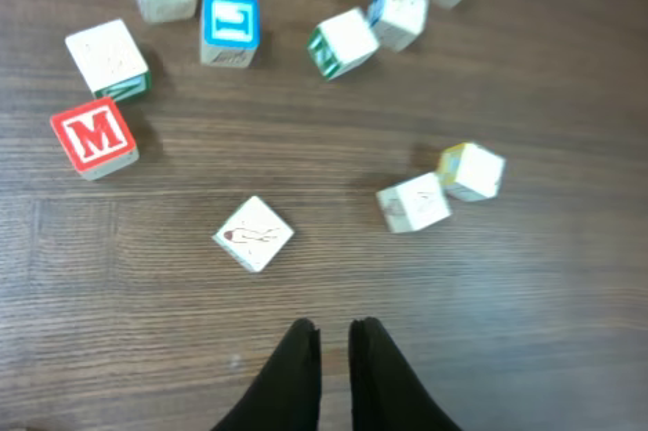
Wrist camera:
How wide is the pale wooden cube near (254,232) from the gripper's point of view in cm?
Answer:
3.0
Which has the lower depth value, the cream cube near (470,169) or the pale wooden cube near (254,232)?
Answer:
pale wooden cube
